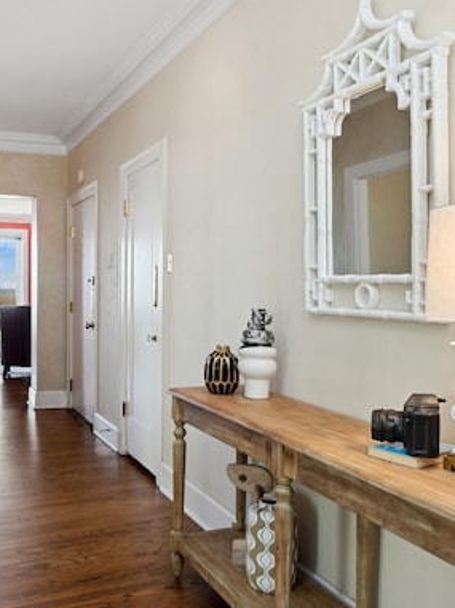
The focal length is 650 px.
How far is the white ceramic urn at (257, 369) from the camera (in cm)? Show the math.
Edges: (257, 346), (257, 399)
True size ~ 19.9 cm
Size in the image = 399 - 346 = 53 px
Distance = focal length * true size / size in the image = 650 * 19.9 / 53 = 244.1 cm
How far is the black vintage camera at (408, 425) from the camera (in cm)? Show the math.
Edges: (370, 425), (440, 425)
True size ~ 16.5 cm
Size in the image = 440 - 370 = 70 px
Distance = focal length * true size / size in the image = 650 * 16.5 / 70 = 153.2 cm
